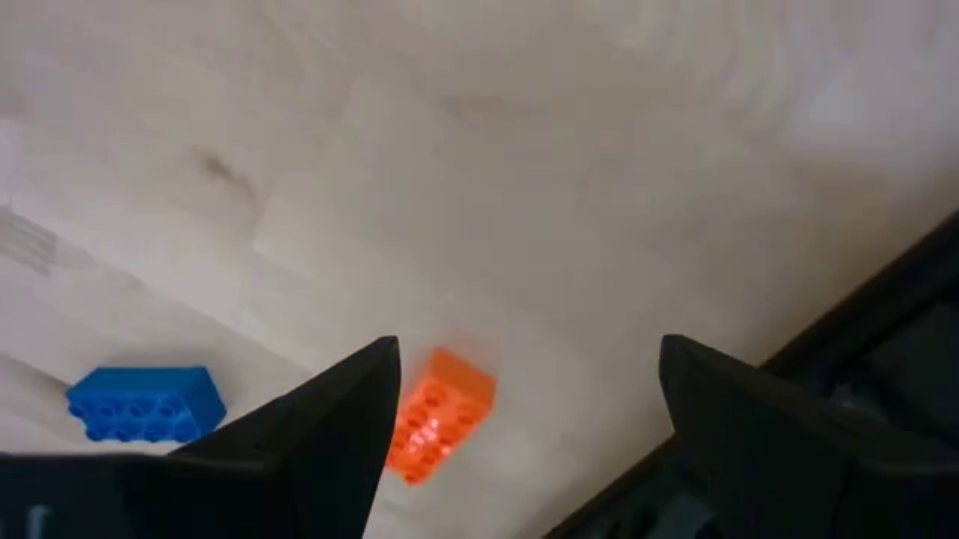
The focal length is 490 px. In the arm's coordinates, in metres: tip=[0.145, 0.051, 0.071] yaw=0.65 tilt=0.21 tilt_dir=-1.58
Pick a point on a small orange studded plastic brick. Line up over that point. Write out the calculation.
Small orange studded plastic brick: pixel (447, 404)
Spot straight below the gripper: (539, 213)
Gap right in the image ≈ -0.035 m
Gap up in the image ≈ -0.084 m
Image right, in the arm's axes = (cos(yaw), sin(yaw)) = (cos(0.65), sin(0.65)) = (0.796, 0.605)
Image up, in the arm's axes = (-sin(yaw), cos(yaw)) = (-0.605, 0.796)
Move = gap right × image right + gap up × image up = -0.035 × (0.796, 0.605) + (-0.084) × (-0.605, 0.796) = (0.023, -0.088) m
Target = tip + move = (0.145, 0.051) + (0.023, -0.088) = (0.168, -0.037) m
Length of the move = √(0.023² + (-0.088)²) = 0.091 m
Lined up to begin with (within 0.02 m)? 0.091 ≥ 0.02, so no
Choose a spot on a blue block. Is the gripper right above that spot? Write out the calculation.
Blue block: pixel (155, 404)
Spot straight below the gripper: (539, 213)
Gap right in the image ≈ -0.177 m
Gap up in the image ≈ -0.099 m
Image right, in the arm's axes = (cos(yaw), sin(yaw)) = (cos(0.65), sin(0.65)) = (0.796, 0.605)
Image up, in the arm's axes = (-sin(yaw), cos(yaw)) = (-0.605, 0.796)
Move = gap right × image right + gap up × image up = -0.177 × (0.796, 0.605) + (-0.099) × (-0.605, 0.796) = (-0.081, -0.186) m
Target = tip + move = (0.145, 0.051) + (-0.081, -0.186) = (0.064, -0.135) m
Length of the move = √((-0.081)² + (-0.186)²) = 0.203 m
Lined up (within 0.02 m)? 0.203 ≥ 0.02, so no
